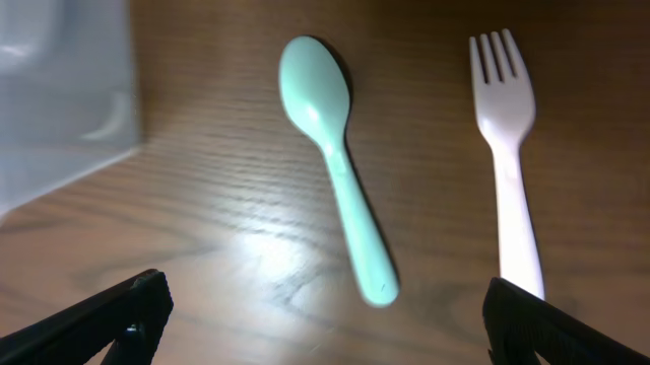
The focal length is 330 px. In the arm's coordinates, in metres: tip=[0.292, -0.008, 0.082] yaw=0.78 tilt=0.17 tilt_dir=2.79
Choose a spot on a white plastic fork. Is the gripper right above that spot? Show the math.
White plastic fork: pixel (504, 99)
Where the gripper would land: (335, 197)
Offset right in the picture: about 0.080 m
Offset up in the picture: about 0.054 m
Picture right, in the arm's axes = (cos(yaw), sin(yaw)) = (cos(0.78), sin(0.78)) = (0.711, 0.703)
Picture up, in the arm's axes = (-sin(yaw), cos(yaw)) = (-0.703, 0.711)
Move = offset right * picture right + offset up * picture up = 0.080 * (0.711, 0.703) + 0.054 * (-0.703, 0.711) = (0.019, 0.095) m
New position = tip + move = (0.292, -0.008) + (0.019, 0.095) = (0.311, 0.087) m
Distance to move = sqrt(0.019^2 + 0.095^2) = 0.097 m
Lined up (within 0.02 m)? 0.097 >= 0.02, so no
